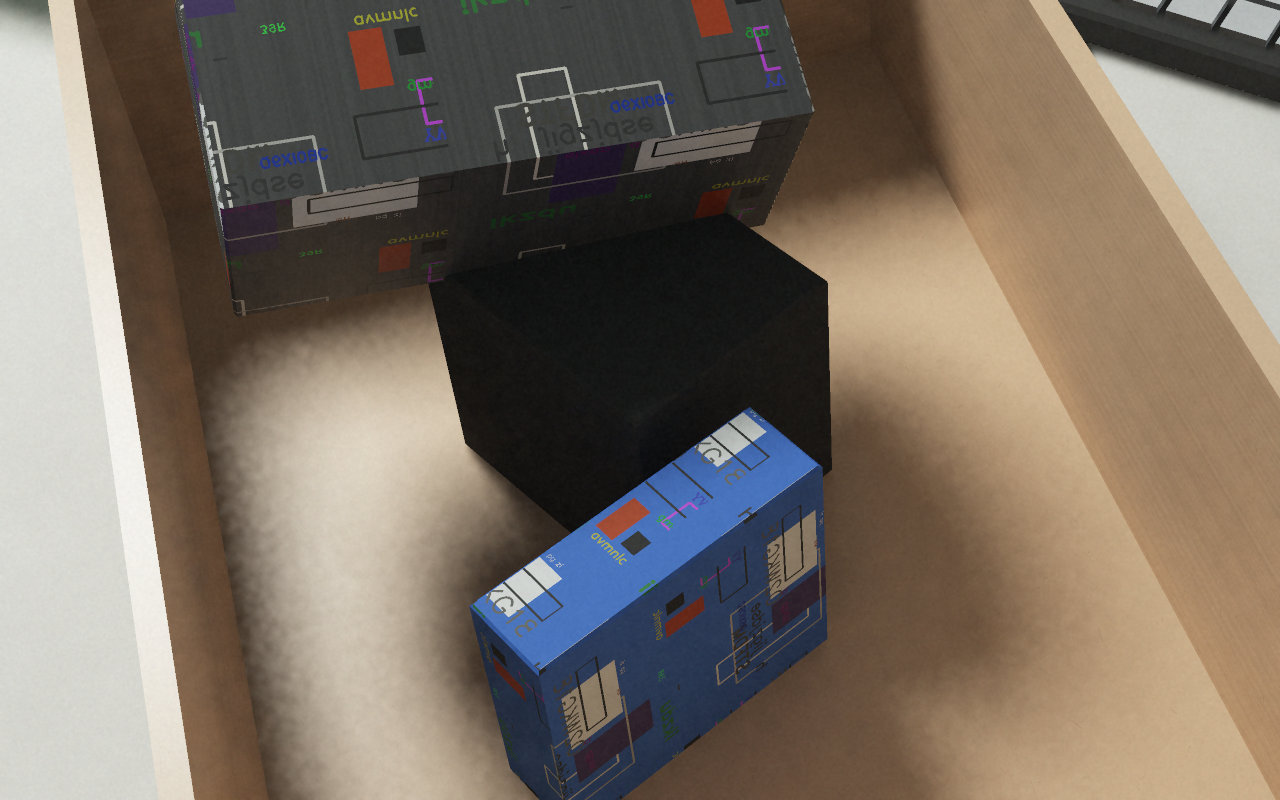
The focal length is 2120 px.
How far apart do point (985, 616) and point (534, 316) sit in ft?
0.484

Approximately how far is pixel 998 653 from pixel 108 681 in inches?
9.64

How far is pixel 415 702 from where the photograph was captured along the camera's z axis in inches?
22.60

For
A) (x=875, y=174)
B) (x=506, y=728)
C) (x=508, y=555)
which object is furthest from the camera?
(x=875, y=174)

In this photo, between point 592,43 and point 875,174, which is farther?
point 875,174

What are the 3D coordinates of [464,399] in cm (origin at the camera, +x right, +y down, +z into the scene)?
(-5.0, 0.0, 60.9)

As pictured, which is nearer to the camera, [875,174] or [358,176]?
[358,176]

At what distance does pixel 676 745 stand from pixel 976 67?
21.8 centimetres

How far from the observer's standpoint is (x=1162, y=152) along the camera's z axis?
69.0 cm

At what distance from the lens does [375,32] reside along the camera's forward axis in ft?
1.692

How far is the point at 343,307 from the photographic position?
0.672 meters

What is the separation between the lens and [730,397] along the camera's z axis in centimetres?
55.0

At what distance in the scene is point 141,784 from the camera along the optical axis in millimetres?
568

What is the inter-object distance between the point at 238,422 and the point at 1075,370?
249 mm

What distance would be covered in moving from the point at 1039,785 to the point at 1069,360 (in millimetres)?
128

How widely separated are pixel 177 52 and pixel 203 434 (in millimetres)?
119

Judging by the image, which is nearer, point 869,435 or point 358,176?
point 358,176

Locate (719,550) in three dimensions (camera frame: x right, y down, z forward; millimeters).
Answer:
(19, 36, 508)

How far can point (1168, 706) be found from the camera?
55.4 centimetres

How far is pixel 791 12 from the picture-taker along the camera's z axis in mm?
710

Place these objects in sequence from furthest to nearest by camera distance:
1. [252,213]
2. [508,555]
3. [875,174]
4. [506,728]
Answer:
[875,174], [508,555], [506,728], [252,213]

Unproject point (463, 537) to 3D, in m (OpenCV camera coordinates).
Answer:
(-0.051, 0.039, 0.609)

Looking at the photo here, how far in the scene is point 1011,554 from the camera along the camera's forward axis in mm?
589
